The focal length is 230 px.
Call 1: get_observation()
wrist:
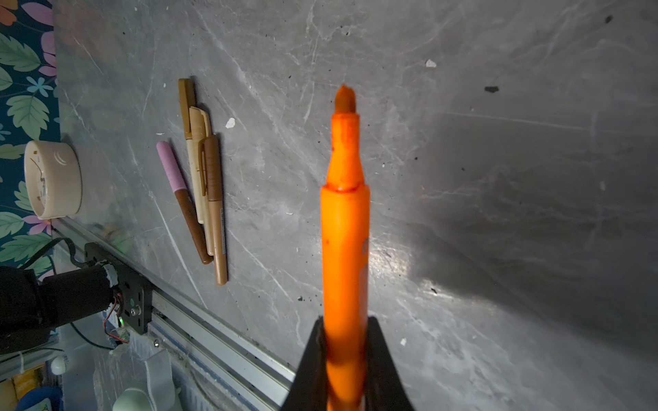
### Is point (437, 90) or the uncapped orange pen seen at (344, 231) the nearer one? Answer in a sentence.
Checking point (437, 90) against the uncapped orange pen seen at (344, 231), the one with less depth is the uncapped orange pen seen at (344, 231).

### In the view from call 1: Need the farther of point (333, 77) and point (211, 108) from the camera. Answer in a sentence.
Seen from the camera, of point (333, 77) and point (211, 108) the further one is point (211, 108).

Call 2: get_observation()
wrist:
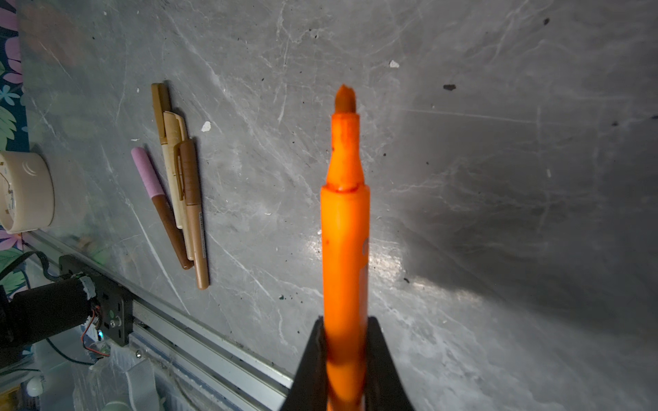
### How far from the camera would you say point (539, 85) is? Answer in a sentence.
The distance between the camera and point (539, 85) comes out to 11.3cm.

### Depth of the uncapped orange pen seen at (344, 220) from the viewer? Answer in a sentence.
The estimated depth of the uncapped orange pen seen at (344, 220) from the camera is 6.0cm.

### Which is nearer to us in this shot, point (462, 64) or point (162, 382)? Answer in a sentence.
Comparing point (462, 64) and point (162, 382), the smaller distance from the camera belongs to point (462, 64).

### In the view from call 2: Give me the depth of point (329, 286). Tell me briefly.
The camera is separated from point (329, 286) by 6.5cm.

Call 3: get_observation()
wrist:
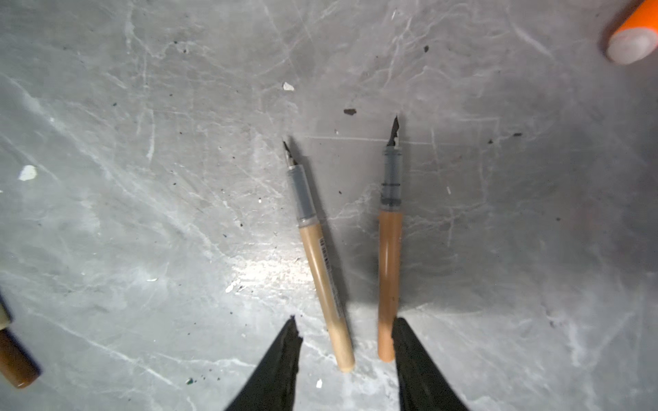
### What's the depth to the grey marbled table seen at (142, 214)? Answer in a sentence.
From the lens, the grey marbled table seen at (142, 214) is about 14.0cm away.

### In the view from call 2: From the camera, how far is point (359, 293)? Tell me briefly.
The camera sees point (359, 293) at a depth of 6.4cm.

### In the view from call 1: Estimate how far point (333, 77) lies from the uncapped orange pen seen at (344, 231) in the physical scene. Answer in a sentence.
From the uncapped orange pen seen at (344, 231) to point (333, 77) it is 13.5cm.

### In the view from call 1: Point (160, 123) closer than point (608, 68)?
No

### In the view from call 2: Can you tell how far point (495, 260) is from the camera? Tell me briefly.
Point (495, 260) appears at a camera distance of 12.8cm.

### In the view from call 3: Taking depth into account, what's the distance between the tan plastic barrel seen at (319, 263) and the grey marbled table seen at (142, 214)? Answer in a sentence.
The actual distance between the tan plastic barrel seen at (319, 263) and the grey marbled table seen at (142, 214) is close to 11.3cm.

